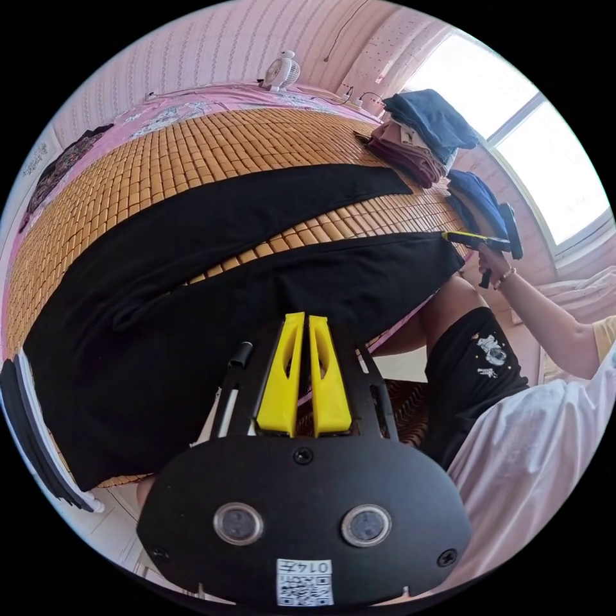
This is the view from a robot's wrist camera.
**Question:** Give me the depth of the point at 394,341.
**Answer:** 58.2 cm.

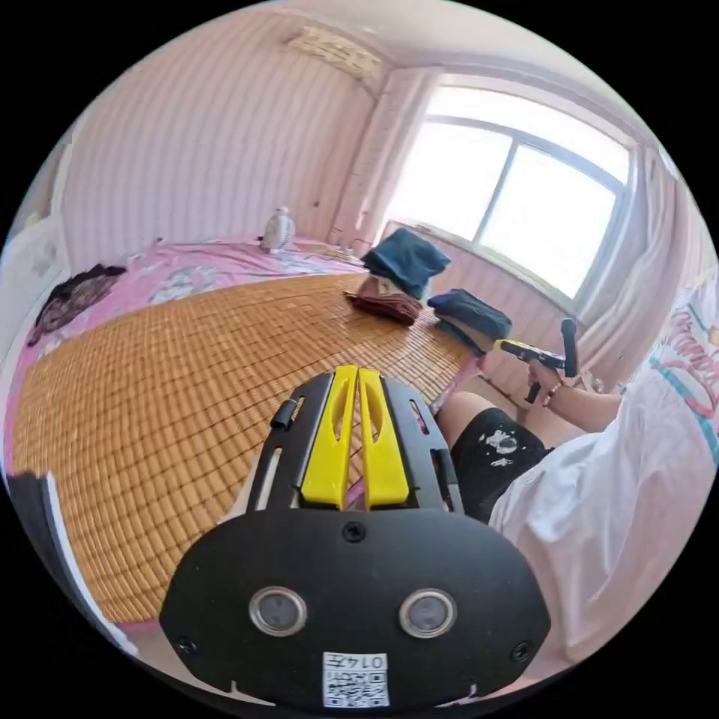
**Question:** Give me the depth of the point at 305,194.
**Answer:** 168.6 cm.

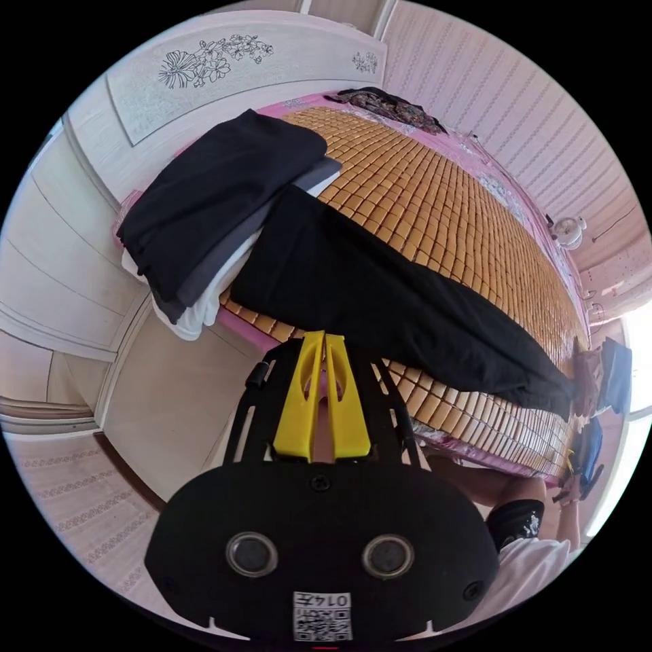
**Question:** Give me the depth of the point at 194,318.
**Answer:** 23.2 cm.

